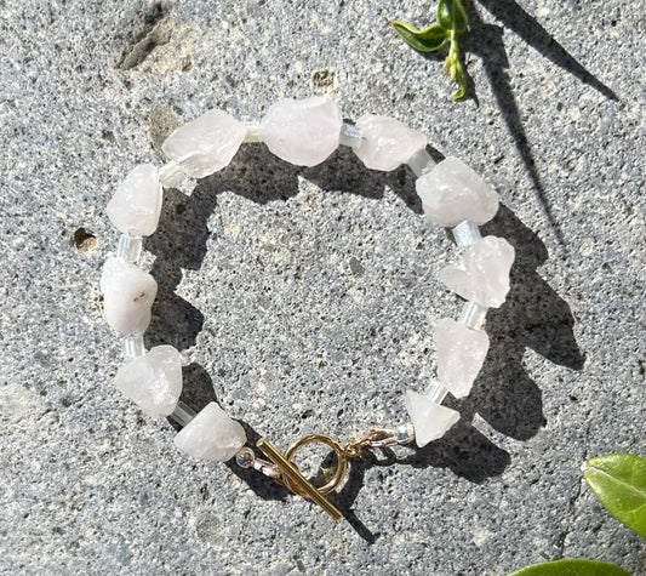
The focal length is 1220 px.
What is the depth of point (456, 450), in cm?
21.5
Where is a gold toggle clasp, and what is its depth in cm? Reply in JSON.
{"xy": [341, 467], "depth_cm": 21.4}
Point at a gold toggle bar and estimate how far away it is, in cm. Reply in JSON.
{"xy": [297, 478], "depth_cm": 21.1}
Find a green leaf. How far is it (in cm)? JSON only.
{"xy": [621, 488], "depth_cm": 19.6}
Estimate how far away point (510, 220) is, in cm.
21.0
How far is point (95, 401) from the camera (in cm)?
22.1
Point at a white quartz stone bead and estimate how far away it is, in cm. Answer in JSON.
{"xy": [456, 194], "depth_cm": 20.2}
